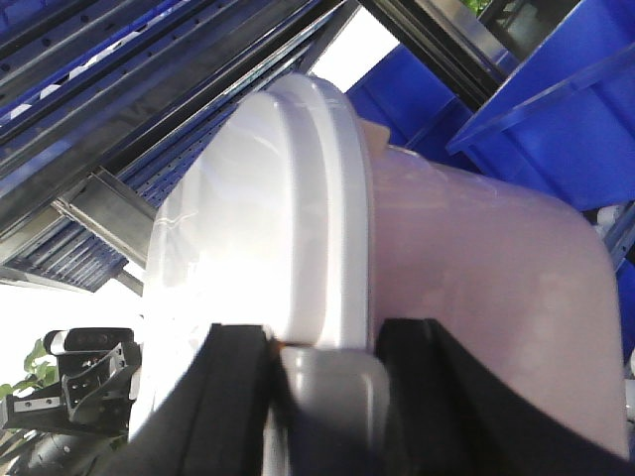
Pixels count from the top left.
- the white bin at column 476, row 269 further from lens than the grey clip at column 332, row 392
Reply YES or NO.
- YES
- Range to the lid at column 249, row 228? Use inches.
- Its depth is about 5.0 in.
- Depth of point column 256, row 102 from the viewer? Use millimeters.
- That's 133 mm.
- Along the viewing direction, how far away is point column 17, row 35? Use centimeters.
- About 42.3 cm.
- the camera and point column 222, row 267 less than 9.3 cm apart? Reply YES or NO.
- NO
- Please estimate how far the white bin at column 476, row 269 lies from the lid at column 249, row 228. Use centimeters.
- Around 6.8 cm.
